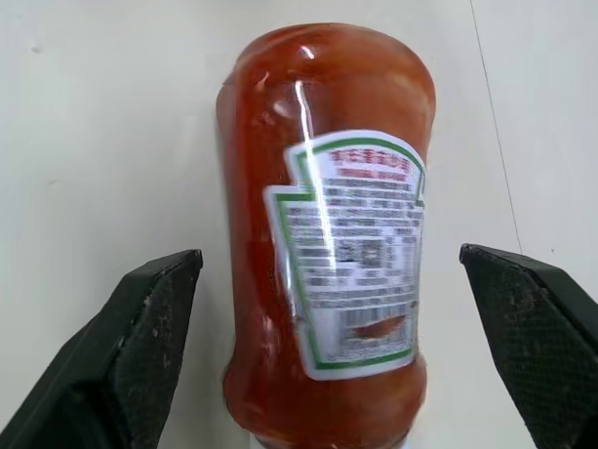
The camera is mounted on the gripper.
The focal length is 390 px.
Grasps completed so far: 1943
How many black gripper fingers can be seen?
There are two black gripper fingers in view.
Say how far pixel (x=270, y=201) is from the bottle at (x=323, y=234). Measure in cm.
1.4 cm
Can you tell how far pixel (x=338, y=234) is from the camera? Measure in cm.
8.7 cm
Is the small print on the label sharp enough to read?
No, it's too blurry
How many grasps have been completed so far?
1943 grasps
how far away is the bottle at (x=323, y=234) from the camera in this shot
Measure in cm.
8.7 cm
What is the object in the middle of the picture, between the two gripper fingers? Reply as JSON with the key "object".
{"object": "ketchup bottle"}
